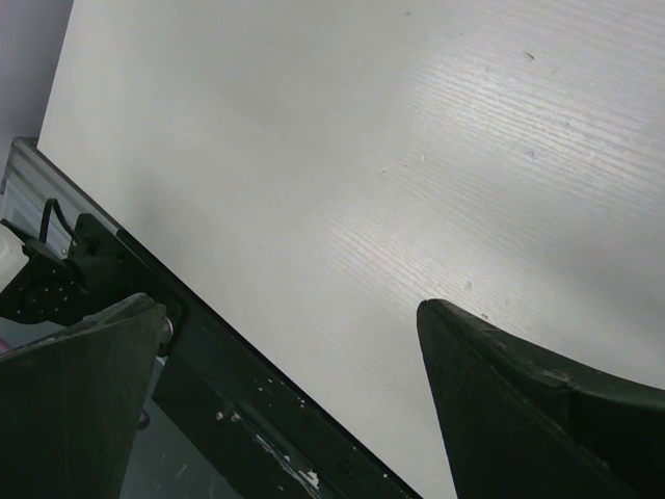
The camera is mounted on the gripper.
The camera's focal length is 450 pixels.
- quick check: the spot at (603,238) or the spot at (348,417) closer to cam? Tell me briefly.
- the spot at (603,238)
- Given the spot at (496,446) and the spot at (440,61), return the one closer to the camera. Answer in a sentence.
- The spot at (496,446) is closer.
- Could you tell me how far apart the spot at (348,417) and the spot at (603,238) really are (cm)? Answer in a sentence.
- I get 22.4 cm.
- Could you estimate how far the spot at (487,234) is from the camera (cm)? Answer in a sentence.
- It's 30.9 cm away.
